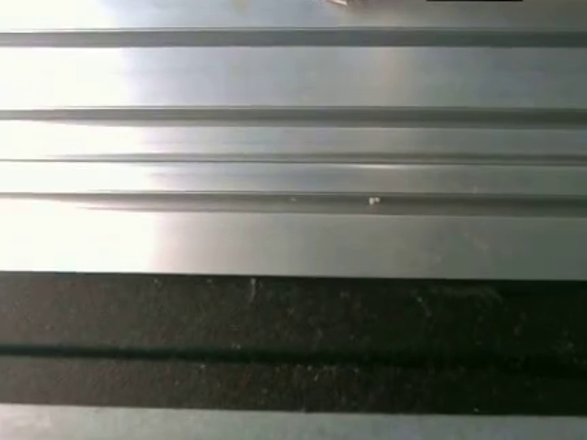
Along the camera's viewing axis, pixel x=270, y=169 is 9.8 inches out.
The camera depth at pixel x=222, y=222 is 9.7 inches.
distance from pixel x=222, y=222 to pixel x=270, y=169 is roughly 1.3 inches
Looking through the camera, pixel x=29, y=136 is about 10.4 inches away.
The distance from the camera to pixel x=188, y=228 is 9.8 inches.
Relative to the camera, pixel x=480, y=226 sits at a depth of 9.2 inches.
In camera coordinates, pixel x=298, y=26 has a depth of 10.2 inches.
The 3D distance between pixel x=480, y=226 and pixel x=29, y=136 comes to 8.3 inches.
